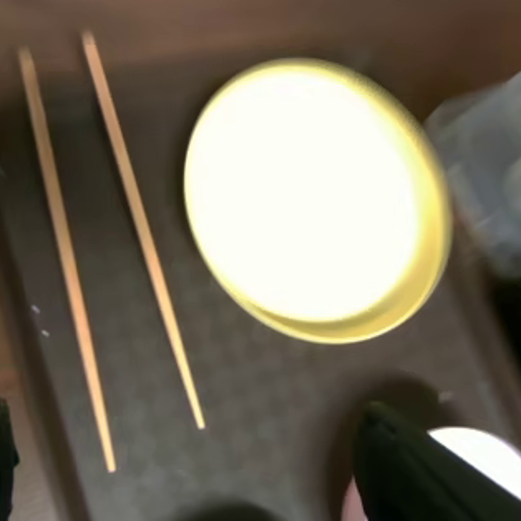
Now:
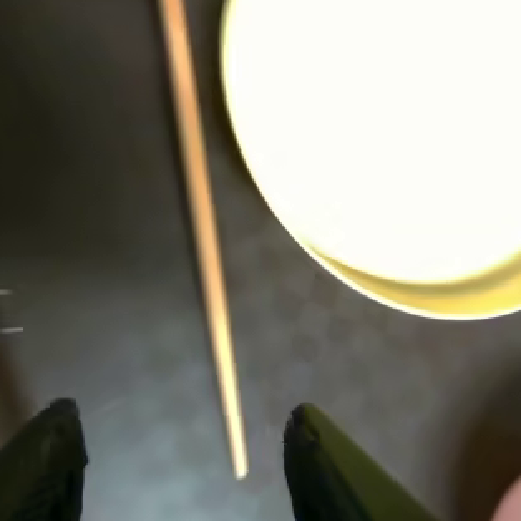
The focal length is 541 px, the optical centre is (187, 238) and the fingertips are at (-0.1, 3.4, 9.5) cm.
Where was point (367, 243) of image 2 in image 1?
[276, 289]
